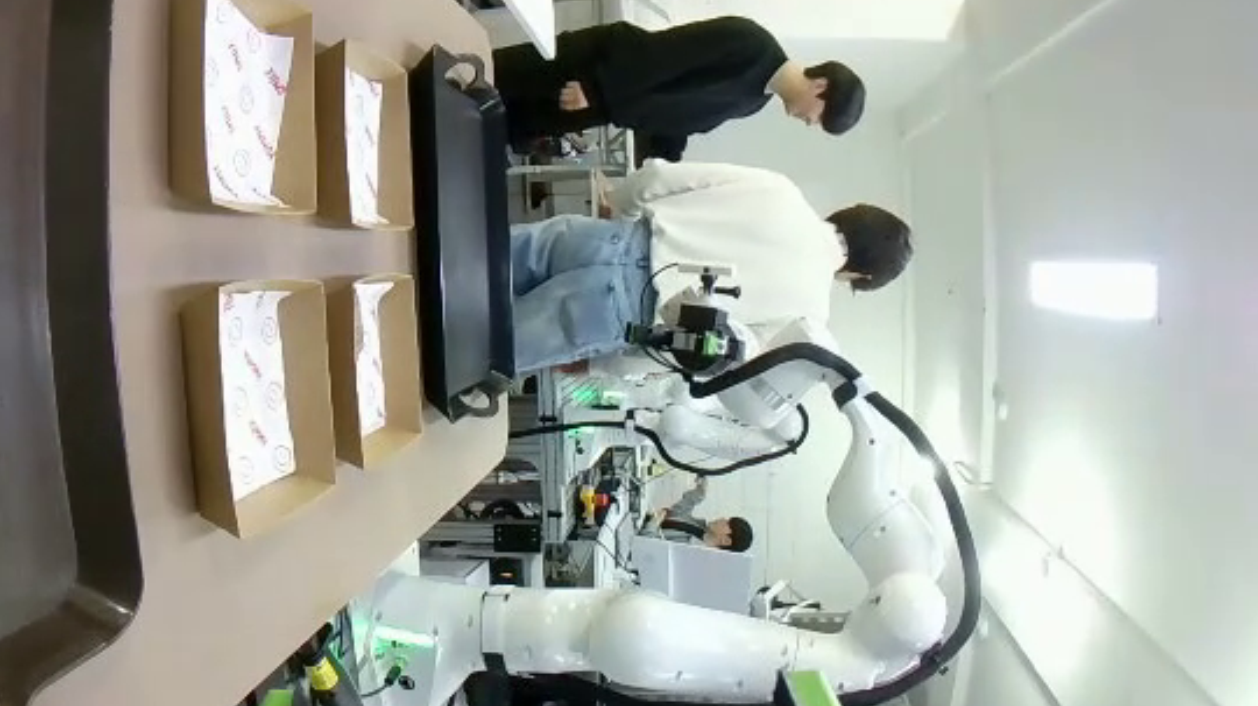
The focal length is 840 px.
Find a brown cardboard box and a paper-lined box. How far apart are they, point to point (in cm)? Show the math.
Brown cardboard box: at (264, 3), depth ~ 48.2 cm
Paper-lined box: at (252, 334), depth ~ 52.1 cm
Offset across the image ~ 21.5 cm
Depth offset = 52.1 - 48.2 = 3.9 cm
Straight-line distance = sqrt(offset across the image**2 + depth offset**2) = sqrt(21.5**2 + 3.9**2) = 21.9 cm
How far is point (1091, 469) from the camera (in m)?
2.87
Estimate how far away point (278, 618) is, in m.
0.55
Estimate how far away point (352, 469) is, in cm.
67.5
